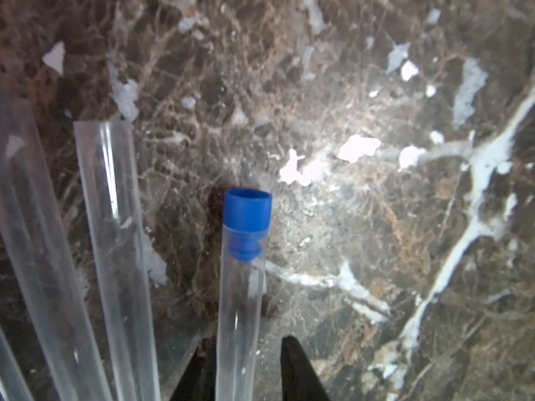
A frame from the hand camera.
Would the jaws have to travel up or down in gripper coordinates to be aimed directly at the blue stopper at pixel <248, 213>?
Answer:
The gripper should go up.
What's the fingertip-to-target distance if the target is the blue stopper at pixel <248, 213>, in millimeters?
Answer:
My estimate: 47 millimeters.
